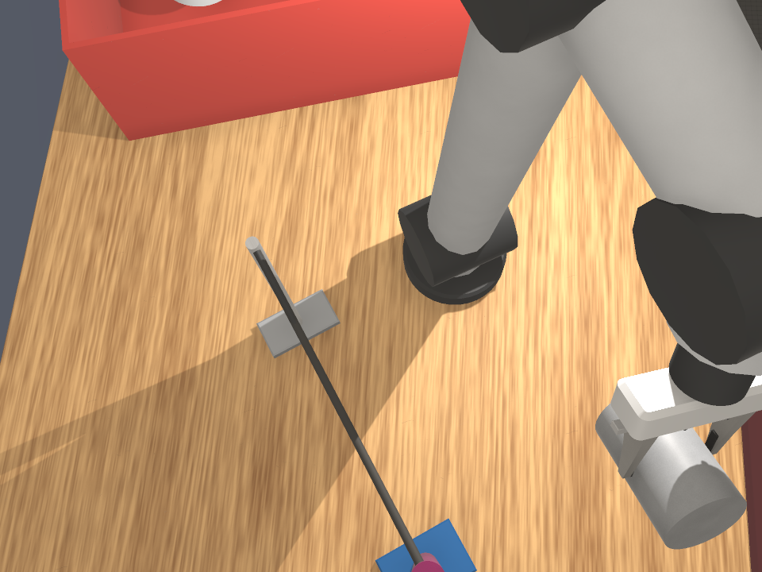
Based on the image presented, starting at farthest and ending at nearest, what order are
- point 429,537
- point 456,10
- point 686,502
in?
point 456,10 → point 429,537 → point 686,502

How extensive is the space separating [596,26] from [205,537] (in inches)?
31.06

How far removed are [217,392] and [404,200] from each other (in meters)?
0.360

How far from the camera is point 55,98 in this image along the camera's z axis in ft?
5.495

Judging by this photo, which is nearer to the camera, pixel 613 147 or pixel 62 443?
pixel 62 443

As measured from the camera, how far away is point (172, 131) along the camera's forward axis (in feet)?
3.677

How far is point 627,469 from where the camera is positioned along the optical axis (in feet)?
1.871

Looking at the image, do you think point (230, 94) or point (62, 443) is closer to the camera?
point (62, 443)

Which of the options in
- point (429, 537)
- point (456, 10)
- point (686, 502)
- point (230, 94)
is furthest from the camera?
point (230, 94)

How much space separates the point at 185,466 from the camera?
0.974 meters

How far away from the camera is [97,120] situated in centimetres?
113.5

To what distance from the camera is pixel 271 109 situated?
43.92 inches

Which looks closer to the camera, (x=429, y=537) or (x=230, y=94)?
(x=429, y=537)

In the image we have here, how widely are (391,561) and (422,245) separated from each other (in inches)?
14.70

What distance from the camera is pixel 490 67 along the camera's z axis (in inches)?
18.70

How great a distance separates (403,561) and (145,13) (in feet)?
2.890

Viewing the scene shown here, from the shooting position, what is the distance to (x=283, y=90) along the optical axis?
1.076 meters

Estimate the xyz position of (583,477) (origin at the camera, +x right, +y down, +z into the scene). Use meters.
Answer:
(0.247, 0.234, 0.947)

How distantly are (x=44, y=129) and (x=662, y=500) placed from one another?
4.915ft

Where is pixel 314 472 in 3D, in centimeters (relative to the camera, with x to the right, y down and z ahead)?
(-8.3, 23.2, 96.4)

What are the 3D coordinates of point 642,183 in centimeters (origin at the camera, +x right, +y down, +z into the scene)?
(35.9, -14.0, 106.2)

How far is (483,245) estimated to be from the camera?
0.909 m

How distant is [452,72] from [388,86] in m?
0.095
